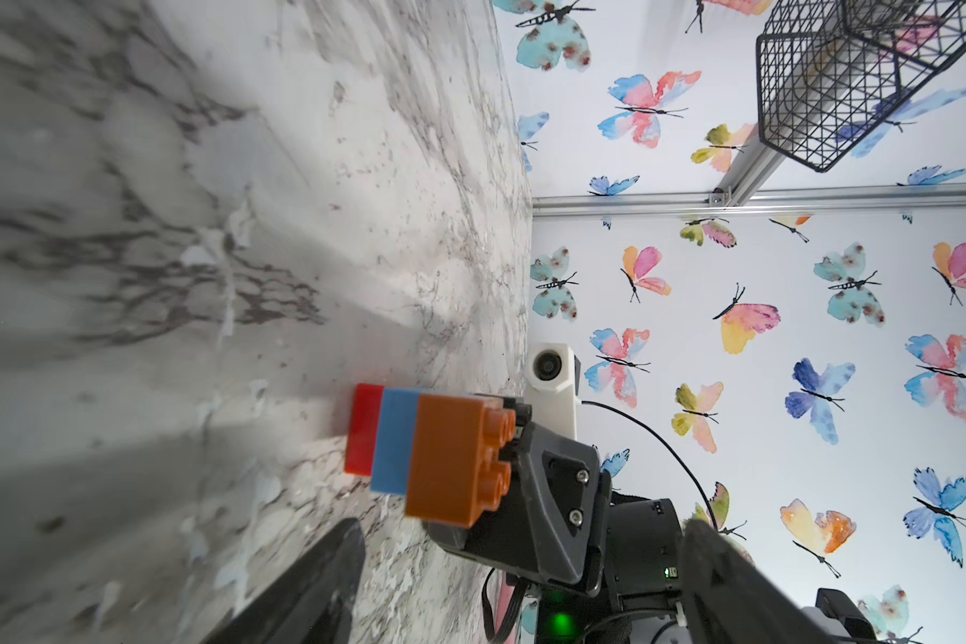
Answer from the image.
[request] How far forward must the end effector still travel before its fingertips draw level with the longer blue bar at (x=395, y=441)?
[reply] 1 inch
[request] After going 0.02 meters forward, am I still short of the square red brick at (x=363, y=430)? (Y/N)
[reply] Y
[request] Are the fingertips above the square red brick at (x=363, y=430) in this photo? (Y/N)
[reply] N
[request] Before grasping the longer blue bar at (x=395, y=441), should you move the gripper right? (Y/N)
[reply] N
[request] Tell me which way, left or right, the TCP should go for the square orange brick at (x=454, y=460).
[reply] Left
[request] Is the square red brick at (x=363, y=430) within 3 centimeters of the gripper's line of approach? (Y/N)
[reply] N
